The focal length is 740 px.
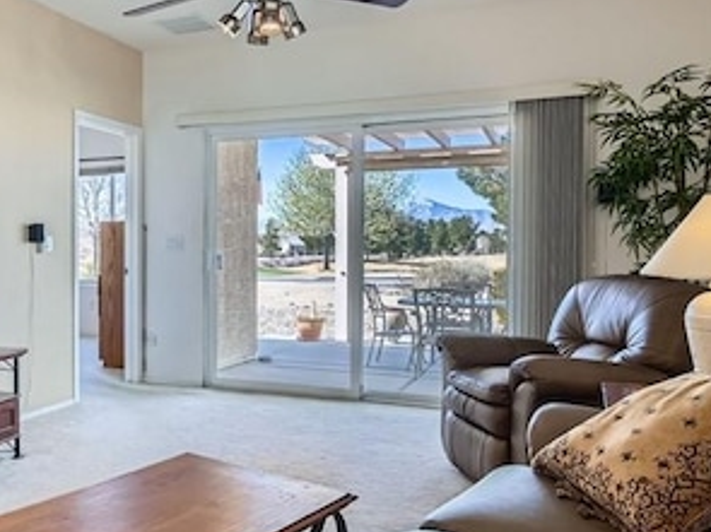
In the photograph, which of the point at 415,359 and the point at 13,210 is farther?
the point at 415,359

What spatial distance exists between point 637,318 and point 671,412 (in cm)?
202

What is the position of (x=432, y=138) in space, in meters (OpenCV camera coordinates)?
(0.50, -0.90, 5.40)

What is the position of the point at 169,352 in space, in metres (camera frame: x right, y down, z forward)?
(-1.52, 0.71, 5.83)

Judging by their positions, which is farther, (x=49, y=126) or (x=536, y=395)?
(x=49, y=126)

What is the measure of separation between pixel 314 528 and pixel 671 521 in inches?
35.0

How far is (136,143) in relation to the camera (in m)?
5.80

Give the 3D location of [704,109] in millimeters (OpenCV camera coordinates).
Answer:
(1866, -870, 4559)

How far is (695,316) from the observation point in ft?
9.00

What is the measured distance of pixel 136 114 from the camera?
5740 mm

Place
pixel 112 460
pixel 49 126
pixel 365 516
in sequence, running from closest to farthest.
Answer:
pixel 365 516
pixel 112 460
pixel 49 126

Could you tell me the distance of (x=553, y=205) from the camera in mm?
5019

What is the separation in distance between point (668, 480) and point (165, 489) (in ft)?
4.19

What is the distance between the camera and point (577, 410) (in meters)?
2.34

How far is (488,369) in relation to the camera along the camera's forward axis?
12.6ft

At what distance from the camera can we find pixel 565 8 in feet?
16.6

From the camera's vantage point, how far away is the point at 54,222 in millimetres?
4695

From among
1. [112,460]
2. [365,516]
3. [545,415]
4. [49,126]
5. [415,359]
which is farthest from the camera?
[415,359]

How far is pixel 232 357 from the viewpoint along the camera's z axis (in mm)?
5931

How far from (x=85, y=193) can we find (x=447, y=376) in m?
5.81

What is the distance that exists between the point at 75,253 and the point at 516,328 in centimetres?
302

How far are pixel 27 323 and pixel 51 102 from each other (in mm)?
1507

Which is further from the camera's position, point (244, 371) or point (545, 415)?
point (244, 371)
